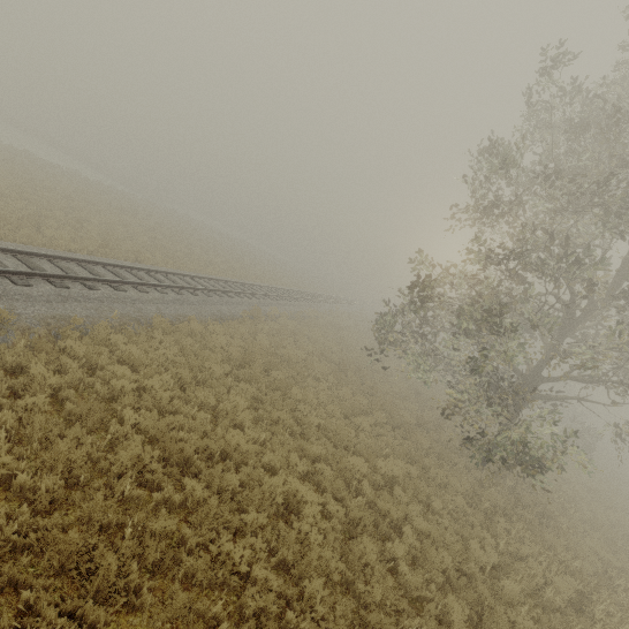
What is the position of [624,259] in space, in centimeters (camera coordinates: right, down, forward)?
(1083, -186, 1356)

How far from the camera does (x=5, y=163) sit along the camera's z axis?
80.4 ft

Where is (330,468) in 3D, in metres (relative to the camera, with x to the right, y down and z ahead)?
(0.36, 3.81, 8.90)

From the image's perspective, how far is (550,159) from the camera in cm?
1302

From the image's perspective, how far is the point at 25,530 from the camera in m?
4.41

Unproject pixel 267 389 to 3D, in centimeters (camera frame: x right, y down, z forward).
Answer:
(-155, 249, 1183)

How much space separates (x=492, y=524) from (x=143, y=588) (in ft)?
33.2

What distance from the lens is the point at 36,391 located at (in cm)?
657

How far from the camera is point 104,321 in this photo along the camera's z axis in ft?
31.9

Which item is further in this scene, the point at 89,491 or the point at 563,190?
the point at 563,190

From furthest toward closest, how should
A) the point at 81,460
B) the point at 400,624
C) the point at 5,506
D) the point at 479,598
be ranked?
the point at 479,598, the point at 400,624, the point at 81,460, the point at 5,506

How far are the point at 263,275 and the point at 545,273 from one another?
25481 millimetres

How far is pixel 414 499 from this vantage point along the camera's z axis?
1028 cm

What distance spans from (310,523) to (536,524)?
9.06 metres

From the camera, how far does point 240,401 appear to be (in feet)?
31.9

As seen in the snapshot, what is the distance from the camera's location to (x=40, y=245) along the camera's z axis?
1359cm

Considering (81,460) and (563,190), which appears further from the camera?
(563,190)

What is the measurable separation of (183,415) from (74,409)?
240 cm

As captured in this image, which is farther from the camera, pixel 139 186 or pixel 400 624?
pixel 139 186

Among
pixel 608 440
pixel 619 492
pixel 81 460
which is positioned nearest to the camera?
pixel 81 460
